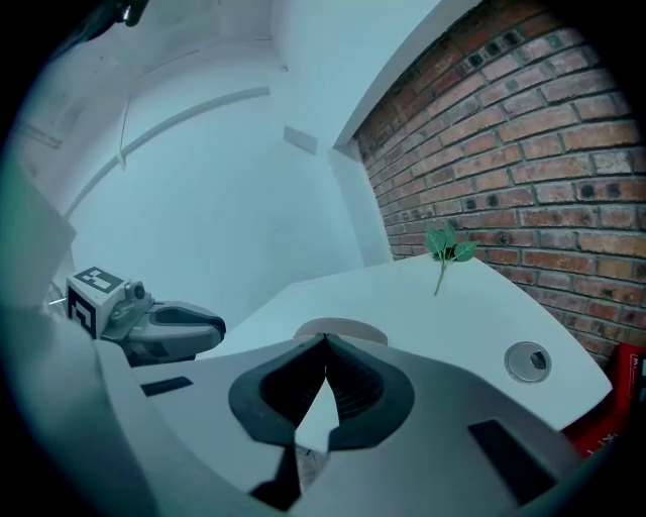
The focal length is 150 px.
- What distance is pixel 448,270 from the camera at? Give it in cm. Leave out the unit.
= 36.0
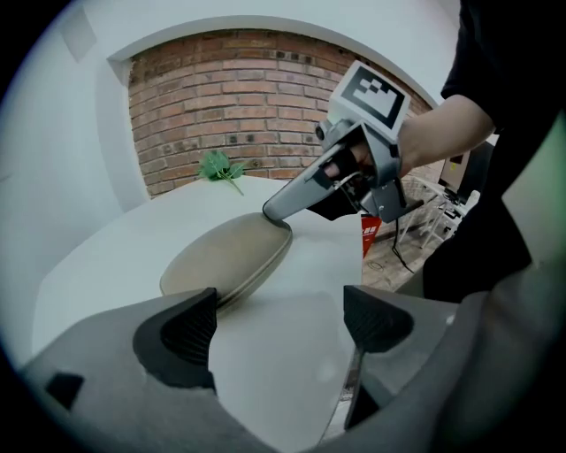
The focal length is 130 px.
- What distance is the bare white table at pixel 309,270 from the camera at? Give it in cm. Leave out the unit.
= 16.2
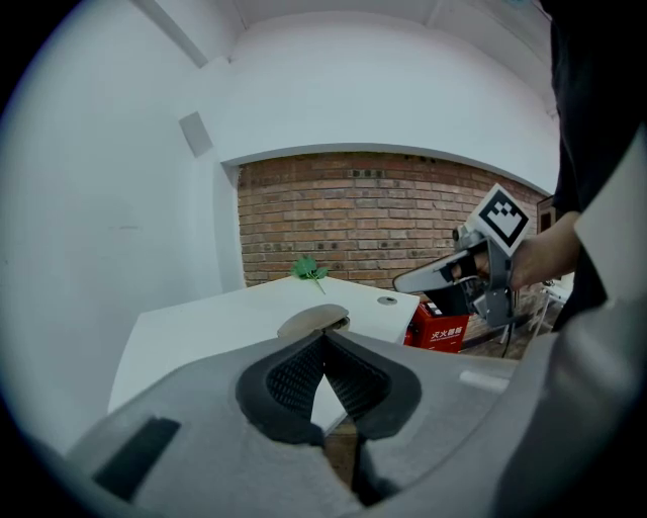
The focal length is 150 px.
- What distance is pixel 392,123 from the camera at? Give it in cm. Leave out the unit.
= 59.0
